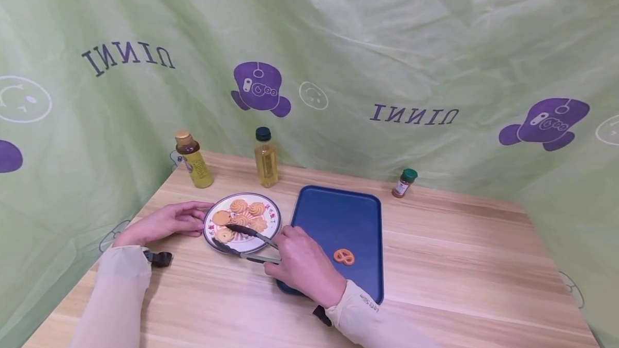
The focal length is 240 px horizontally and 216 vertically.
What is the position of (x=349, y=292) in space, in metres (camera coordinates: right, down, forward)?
(0.059, 0.195, 0.357)

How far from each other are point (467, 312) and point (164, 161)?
0.853m

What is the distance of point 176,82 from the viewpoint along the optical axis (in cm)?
57.0

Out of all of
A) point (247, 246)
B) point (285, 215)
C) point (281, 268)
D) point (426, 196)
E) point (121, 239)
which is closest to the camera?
point (281, 268)

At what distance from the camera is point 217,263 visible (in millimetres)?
522

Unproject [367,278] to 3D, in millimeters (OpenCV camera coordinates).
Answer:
(123, 246, 511)

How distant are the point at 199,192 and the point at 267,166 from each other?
21.5 centimetres

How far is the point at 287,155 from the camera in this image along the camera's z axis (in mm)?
704

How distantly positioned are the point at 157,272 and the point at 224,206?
199mm

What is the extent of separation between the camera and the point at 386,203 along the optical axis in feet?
2.131

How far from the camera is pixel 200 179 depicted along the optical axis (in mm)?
636

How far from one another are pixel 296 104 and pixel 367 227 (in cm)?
36.7

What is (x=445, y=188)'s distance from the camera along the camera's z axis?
0.688 meters

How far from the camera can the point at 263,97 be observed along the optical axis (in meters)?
0.532

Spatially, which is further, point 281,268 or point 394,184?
point 394,184

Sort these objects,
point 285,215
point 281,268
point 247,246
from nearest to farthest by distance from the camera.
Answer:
1. point 281,268
2. point 247,246
3. point 285,215

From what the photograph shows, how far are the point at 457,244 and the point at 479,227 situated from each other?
9.6 cm

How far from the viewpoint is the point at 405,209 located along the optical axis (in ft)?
2.109

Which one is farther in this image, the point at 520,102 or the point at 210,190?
the point at 210,190

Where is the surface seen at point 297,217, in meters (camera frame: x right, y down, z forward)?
(-0.030, 0.119, 0.602)

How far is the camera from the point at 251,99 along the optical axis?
1.756ft

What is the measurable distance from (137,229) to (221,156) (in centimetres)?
34.2

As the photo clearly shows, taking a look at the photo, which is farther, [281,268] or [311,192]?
[311,192]
